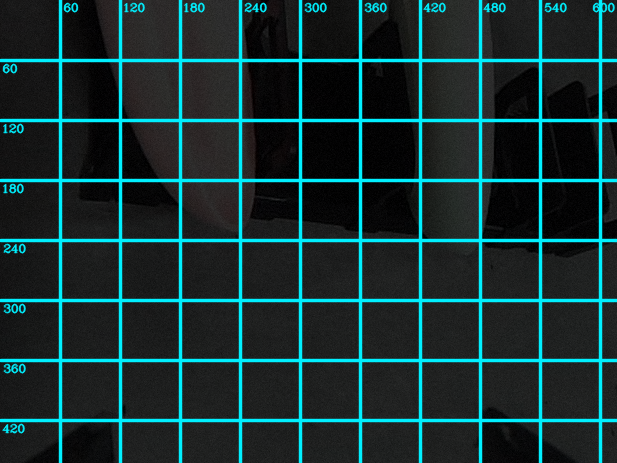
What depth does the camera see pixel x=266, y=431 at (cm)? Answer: 37.2
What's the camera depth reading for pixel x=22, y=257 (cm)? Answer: 33.6
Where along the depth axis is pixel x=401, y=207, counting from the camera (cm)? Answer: 43.9
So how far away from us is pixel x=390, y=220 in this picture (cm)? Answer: 44.6
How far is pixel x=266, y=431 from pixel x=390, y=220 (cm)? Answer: 16.1
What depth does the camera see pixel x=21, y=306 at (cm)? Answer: 32.7
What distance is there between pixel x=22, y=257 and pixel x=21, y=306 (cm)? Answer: 2.5
